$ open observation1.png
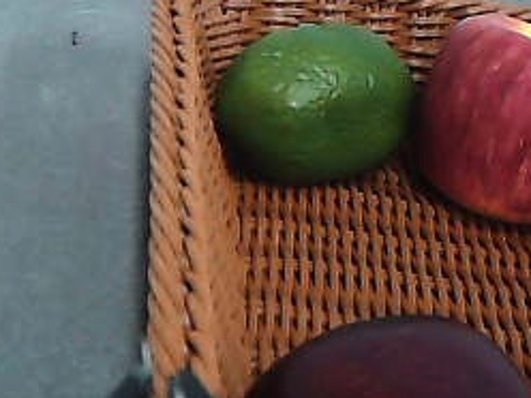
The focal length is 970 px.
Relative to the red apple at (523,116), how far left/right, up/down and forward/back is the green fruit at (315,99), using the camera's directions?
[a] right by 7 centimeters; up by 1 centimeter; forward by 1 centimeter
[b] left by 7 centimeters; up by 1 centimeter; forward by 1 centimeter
b
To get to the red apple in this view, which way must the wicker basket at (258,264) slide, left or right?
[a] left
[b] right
b
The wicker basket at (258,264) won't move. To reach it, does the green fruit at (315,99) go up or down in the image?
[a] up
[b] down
b
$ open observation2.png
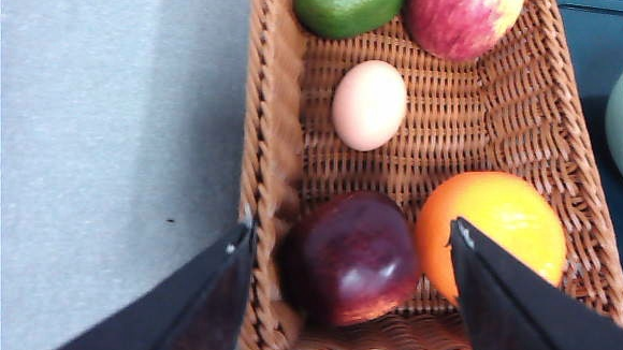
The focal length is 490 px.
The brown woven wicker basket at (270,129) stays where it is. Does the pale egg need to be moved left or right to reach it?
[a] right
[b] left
b
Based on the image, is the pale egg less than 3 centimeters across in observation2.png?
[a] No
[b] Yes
a
